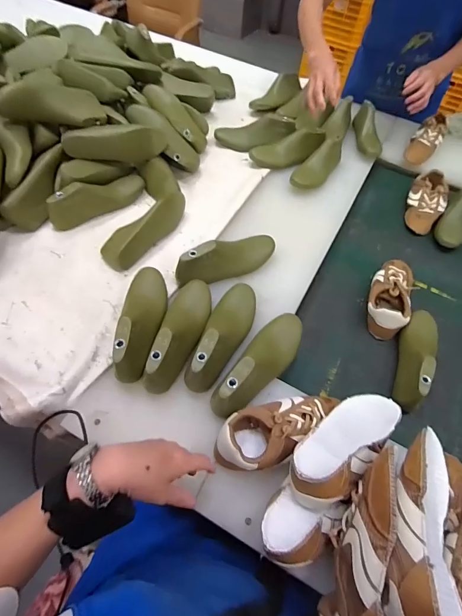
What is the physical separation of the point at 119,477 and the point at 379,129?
4.161ft

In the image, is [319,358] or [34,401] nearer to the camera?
[34,401]

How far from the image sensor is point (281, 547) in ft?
1.349

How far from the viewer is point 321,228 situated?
0.840m

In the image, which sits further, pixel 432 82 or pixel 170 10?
pixel 170 10

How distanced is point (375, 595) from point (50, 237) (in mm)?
824

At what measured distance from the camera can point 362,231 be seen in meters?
0.919

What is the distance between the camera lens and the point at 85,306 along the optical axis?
2.155 ft

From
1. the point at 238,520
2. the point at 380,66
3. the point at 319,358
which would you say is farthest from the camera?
the point at 380,66

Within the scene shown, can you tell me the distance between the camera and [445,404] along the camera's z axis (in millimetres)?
645

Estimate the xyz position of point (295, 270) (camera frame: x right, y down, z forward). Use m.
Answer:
(0.143, -0.082, 0.761)

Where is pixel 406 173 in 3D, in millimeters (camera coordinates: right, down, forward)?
(532, -407, 1036)

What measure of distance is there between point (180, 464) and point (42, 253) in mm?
565

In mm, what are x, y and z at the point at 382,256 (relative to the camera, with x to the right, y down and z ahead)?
(376, -127, 849)

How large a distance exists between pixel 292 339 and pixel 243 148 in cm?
62.0

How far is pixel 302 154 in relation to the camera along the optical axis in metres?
0.936

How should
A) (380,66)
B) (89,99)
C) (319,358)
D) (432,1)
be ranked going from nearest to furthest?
1. (319,358)
2. (89,99)
3. (432,1)
4. (380,66)

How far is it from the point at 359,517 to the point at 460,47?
126.3 centimetres

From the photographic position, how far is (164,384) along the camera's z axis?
56.8 cm

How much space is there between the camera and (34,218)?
0.760 meters

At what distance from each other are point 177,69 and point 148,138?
45.2cm

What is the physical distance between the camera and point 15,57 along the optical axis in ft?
2.925
